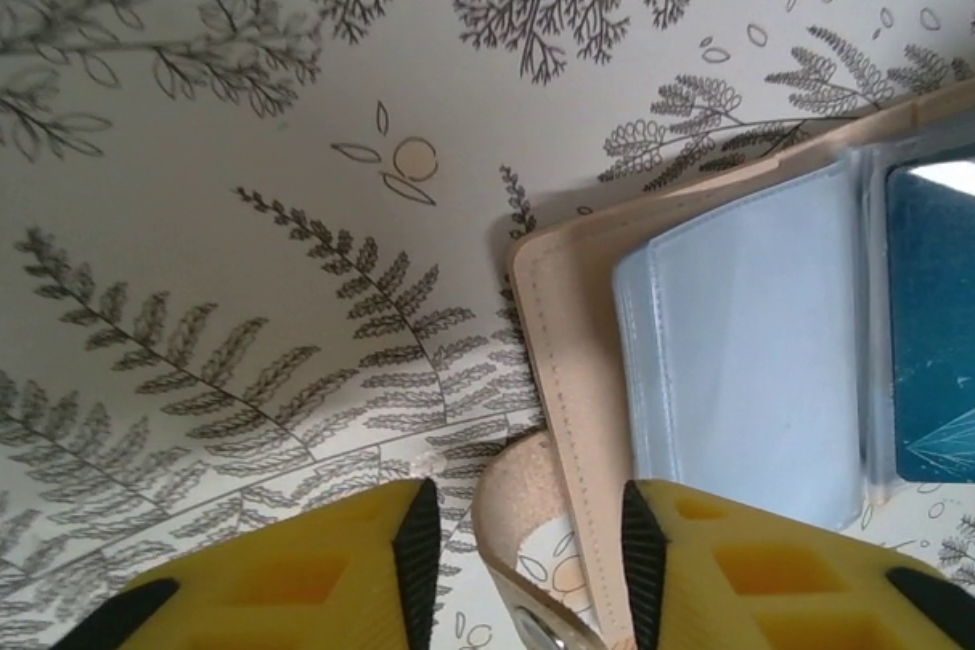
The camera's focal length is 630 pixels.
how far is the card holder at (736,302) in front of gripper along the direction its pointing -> About 40 millimetres
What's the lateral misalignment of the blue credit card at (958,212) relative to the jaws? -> Right 91 millimetres
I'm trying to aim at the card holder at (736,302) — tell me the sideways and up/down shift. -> Right 41 millimetres / up 13 millimetres
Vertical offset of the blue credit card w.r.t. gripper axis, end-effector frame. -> Up 27 millimetres
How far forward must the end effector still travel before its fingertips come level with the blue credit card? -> About 55 millimetres
